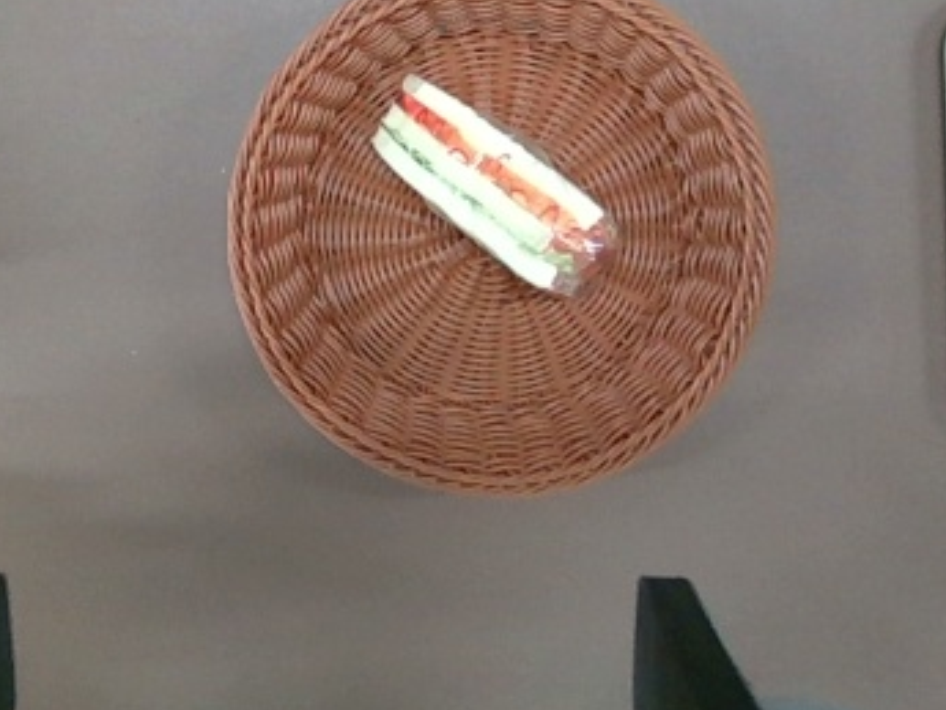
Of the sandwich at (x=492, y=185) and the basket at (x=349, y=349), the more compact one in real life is the sandwich.
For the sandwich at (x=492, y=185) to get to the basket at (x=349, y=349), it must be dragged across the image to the left.
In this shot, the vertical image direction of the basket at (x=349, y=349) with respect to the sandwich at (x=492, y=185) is down.
